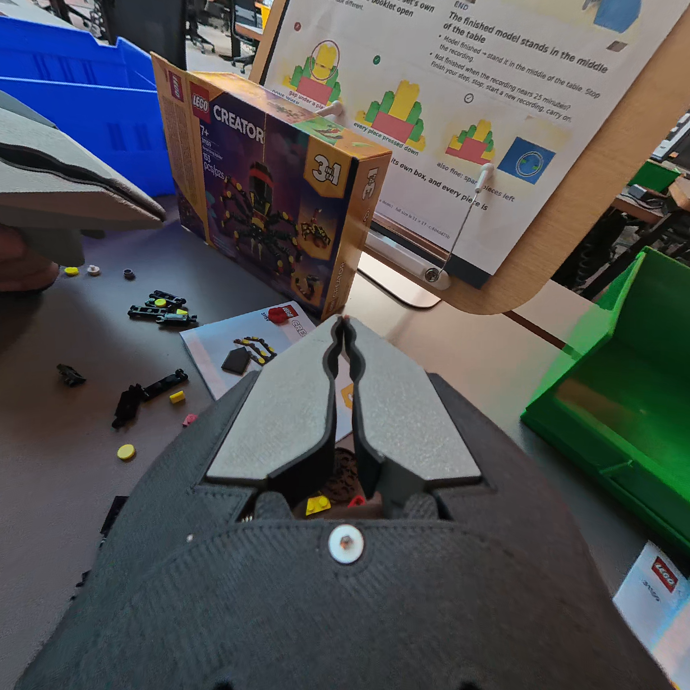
**please estimate depth for pixel column 300, row 74
I need it in cm. Number only.**
27

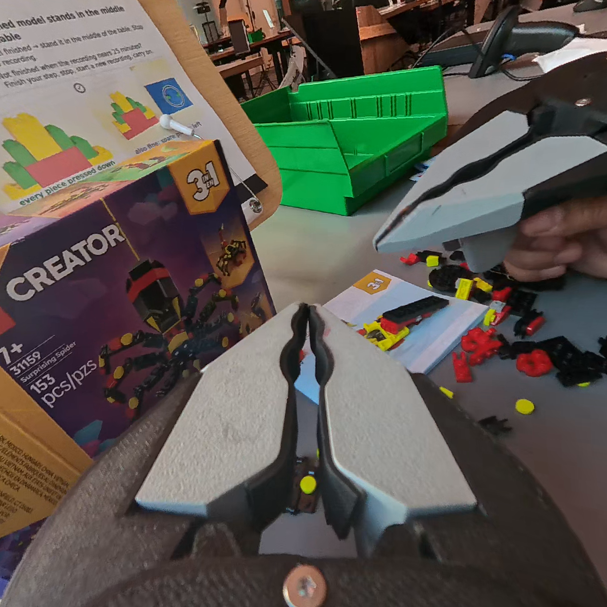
**please estimate depth for pixel column 321, row 262
I need it in cm. Number only.**
36

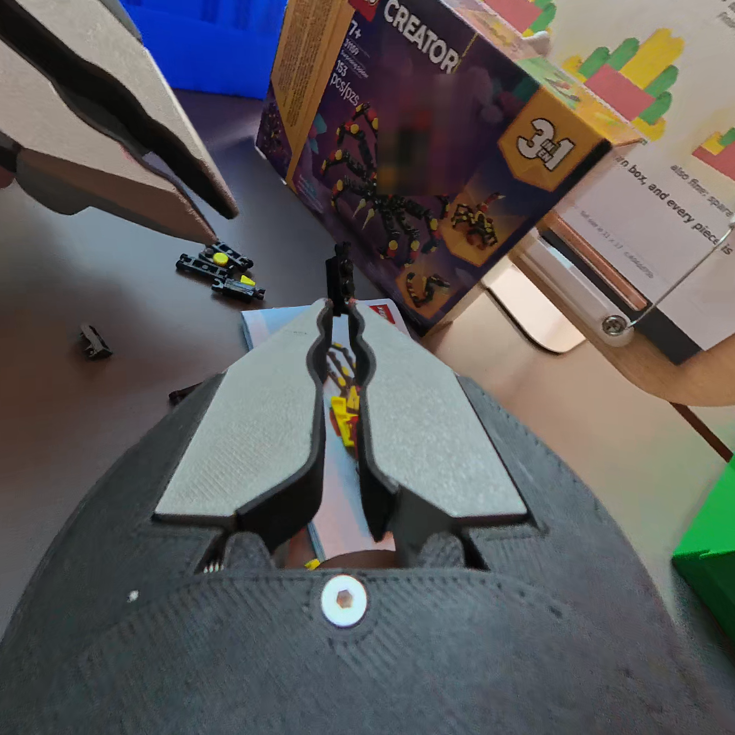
**please estimate depth for pixel column 330, row 472
I need it in cm. Number only.**
18

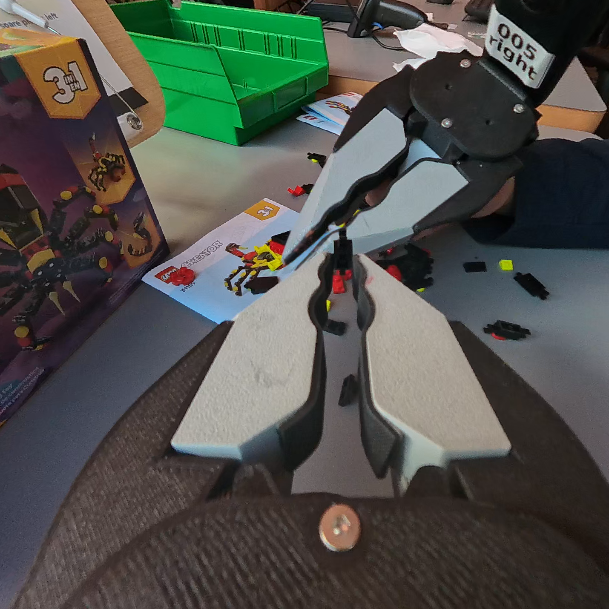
**please estimate depth for pixel column 49, row 326
I need it in cm. Number only.**
20

